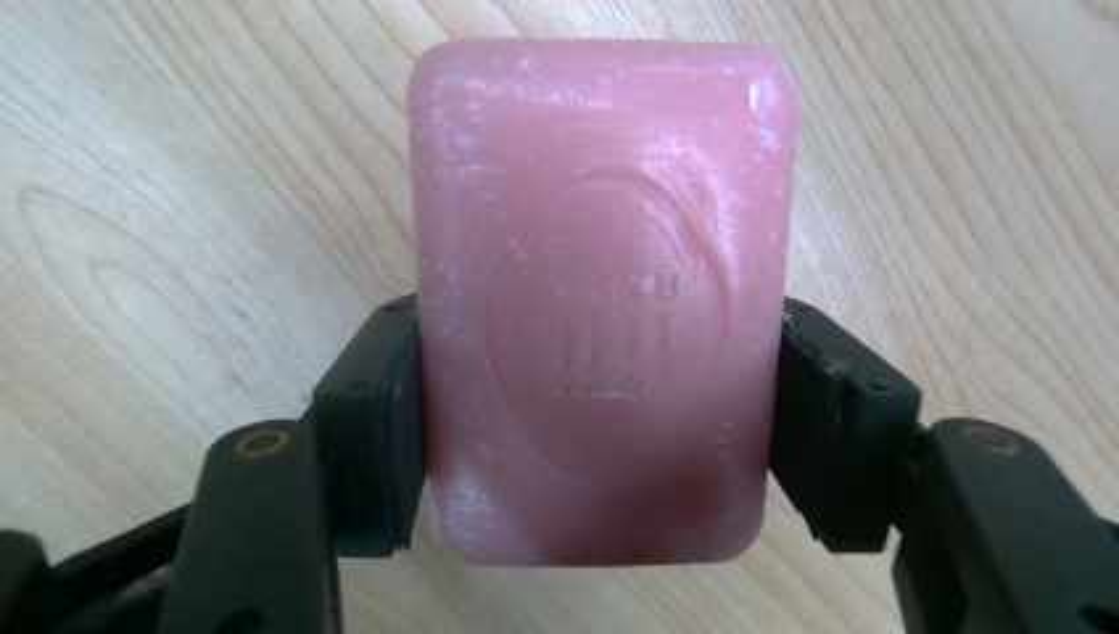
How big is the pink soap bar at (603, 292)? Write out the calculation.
Actual size ≈ 6.8 cm
Endpoints: (603, 43), (603, 563)
Size in pixels = 563 − 43 = 520 px
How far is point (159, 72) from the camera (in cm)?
12.6
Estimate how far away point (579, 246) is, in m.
0.070
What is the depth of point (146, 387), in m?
0.146
